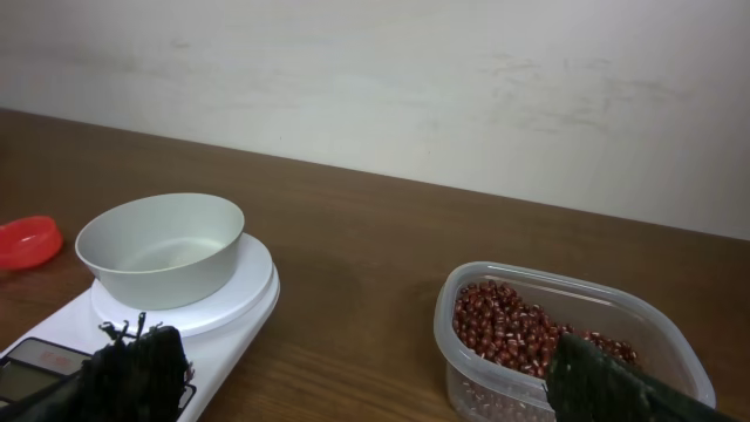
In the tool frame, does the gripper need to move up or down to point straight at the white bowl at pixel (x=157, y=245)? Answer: Down
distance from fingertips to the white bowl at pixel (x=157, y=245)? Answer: 12.7 inches
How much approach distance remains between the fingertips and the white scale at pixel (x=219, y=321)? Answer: 6.1 inches
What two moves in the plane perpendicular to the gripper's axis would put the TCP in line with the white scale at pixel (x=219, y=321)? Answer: Left: 4.6 inches, down: 5.0 inches
